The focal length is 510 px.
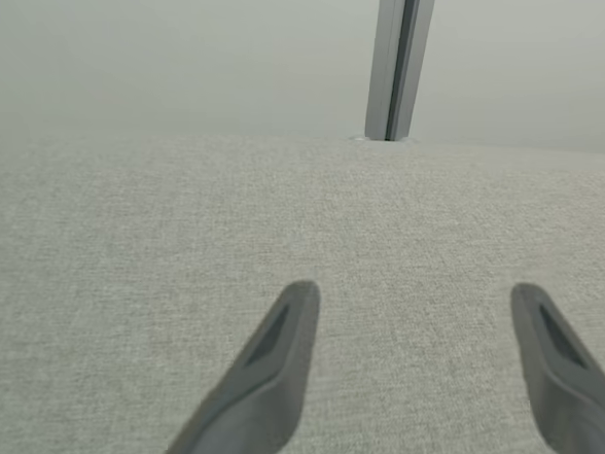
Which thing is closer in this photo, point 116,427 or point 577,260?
point 116,427

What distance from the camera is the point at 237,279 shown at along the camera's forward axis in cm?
23.8

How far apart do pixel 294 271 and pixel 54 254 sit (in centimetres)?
10.5

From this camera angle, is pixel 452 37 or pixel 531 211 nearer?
pixel 531 211

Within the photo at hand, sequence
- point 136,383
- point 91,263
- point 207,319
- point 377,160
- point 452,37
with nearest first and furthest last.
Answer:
point 136,383, point 207,319, point 91,263, point 377,160, point 452,37

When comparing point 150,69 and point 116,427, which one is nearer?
point 116,427

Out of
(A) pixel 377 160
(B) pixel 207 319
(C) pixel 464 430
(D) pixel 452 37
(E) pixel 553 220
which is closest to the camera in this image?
(C) pixel 464 430

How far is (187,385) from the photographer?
0.626 ft

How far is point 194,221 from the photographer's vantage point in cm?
27.7

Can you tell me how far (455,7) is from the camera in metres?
0.614

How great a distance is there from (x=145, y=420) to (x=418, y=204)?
0.187 m

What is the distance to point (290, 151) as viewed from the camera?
0.359 m

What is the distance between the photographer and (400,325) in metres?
0.211

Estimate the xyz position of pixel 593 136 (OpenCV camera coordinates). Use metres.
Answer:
(0.440, -0.144, 0.705)

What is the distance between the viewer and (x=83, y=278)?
0.787ft

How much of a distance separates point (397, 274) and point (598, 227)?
0.145m

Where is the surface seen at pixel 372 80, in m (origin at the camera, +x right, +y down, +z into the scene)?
(0.092, -0.191, 0.668)

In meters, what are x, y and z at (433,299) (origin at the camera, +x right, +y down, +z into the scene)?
(0.059, 0.033, 0.224)

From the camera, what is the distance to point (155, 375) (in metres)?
0.195

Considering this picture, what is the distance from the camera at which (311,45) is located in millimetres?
639

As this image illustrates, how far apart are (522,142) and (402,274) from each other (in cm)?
57.0

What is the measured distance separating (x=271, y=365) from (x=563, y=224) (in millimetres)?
258

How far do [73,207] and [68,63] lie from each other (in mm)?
424
